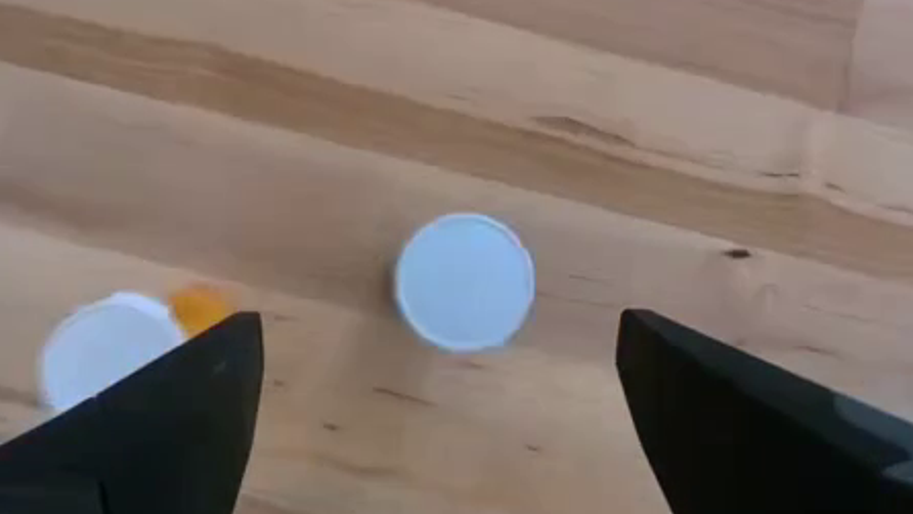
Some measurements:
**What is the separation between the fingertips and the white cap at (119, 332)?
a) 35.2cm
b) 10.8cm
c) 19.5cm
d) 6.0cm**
d

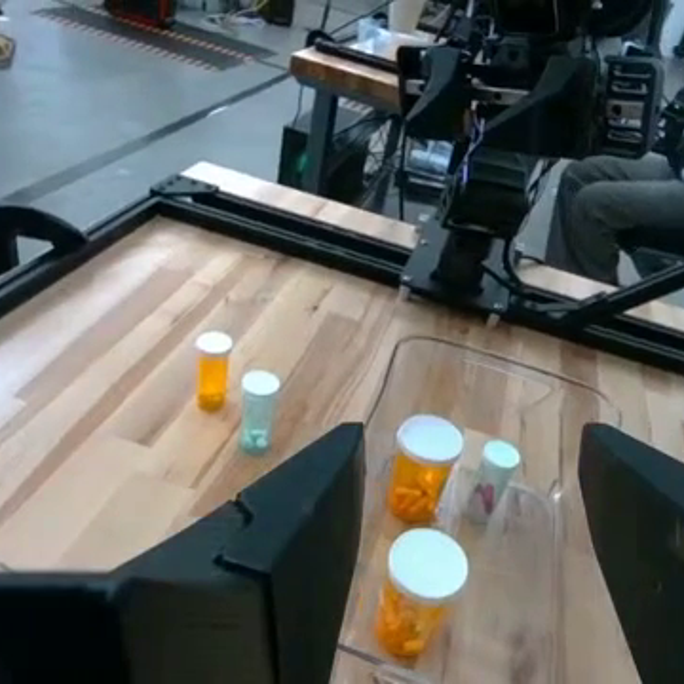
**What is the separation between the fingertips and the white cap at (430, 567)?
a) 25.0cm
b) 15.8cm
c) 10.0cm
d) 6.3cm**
a

